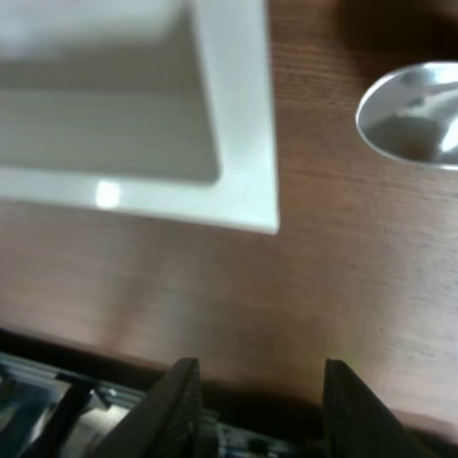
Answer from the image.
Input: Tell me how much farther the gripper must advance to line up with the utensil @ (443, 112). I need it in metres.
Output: 0.073m forward.
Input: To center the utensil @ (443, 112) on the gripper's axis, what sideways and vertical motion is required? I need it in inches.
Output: Move the gripper 2.5in right and 1.9in up.
